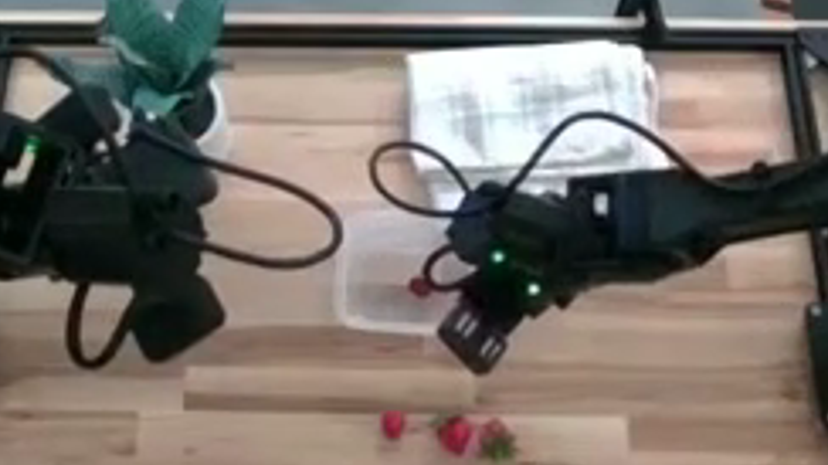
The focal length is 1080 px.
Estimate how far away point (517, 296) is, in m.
0.907
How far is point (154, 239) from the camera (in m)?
0.587
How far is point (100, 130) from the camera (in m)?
0.724
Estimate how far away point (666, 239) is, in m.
0.753
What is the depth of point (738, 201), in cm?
73.9
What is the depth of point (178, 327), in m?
0.699
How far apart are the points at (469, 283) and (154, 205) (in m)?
0.409
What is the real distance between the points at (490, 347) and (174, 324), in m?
0.297
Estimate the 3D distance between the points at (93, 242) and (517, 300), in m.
0.428
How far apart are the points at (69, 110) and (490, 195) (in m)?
0.311
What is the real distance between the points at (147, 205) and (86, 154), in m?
0.173
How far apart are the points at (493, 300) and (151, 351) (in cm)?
32.7
